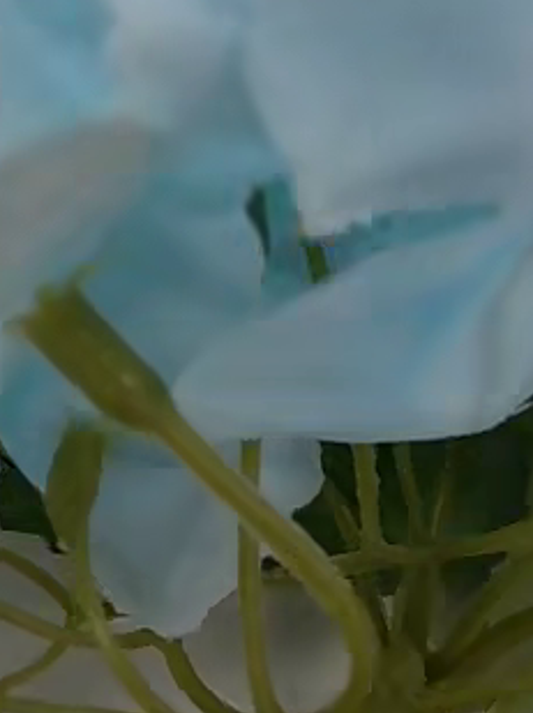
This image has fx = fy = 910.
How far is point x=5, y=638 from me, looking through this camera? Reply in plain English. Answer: That's 11.5 centimetres.
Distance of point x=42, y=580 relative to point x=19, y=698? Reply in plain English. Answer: They're about 1.5 centimetres apart.
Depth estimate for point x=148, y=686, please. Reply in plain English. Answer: The camera is 11.3 centimetres from point x=148, y=686.
